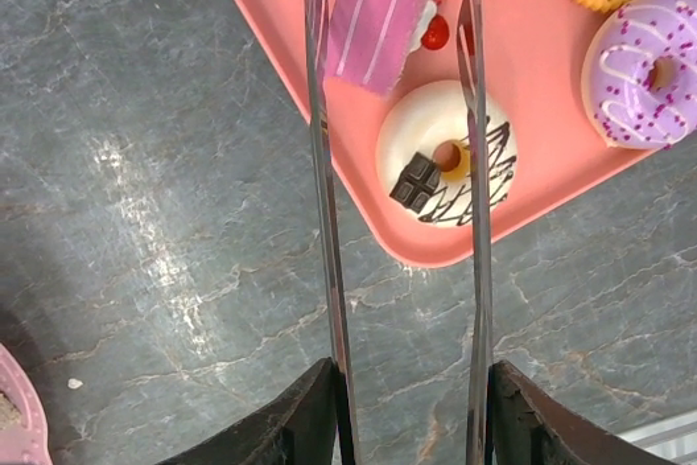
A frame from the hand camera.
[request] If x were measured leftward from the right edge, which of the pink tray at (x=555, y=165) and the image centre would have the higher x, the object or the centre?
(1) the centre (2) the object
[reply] 1
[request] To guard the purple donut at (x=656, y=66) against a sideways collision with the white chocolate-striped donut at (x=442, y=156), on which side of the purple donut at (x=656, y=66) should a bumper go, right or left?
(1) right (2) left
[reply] 2
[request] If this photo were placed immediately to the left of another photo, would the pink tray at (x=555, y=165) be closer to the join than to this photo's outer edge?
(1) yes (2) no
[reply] 1
